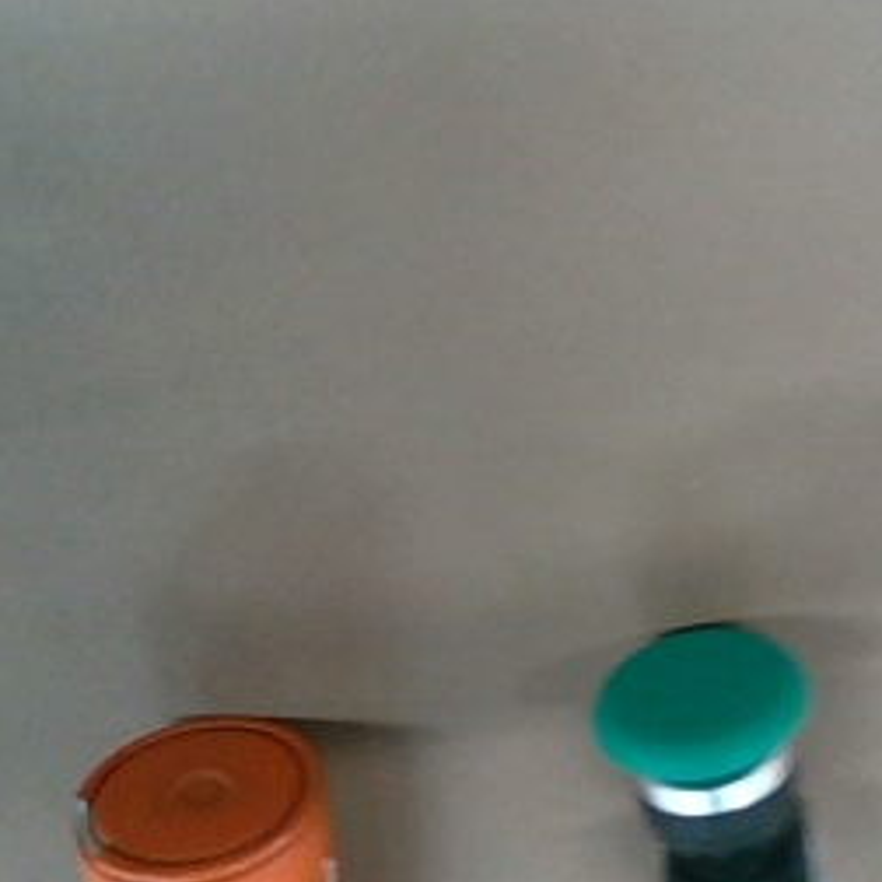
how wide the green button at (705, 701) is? Looks like 3.7 cm.
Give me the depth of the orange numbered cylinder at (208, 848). The orange numbered cylinder at (208, 848) sits about 23.9 cm away.
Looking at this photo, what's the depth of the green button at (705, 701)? I'd estimate 23.7 cm.
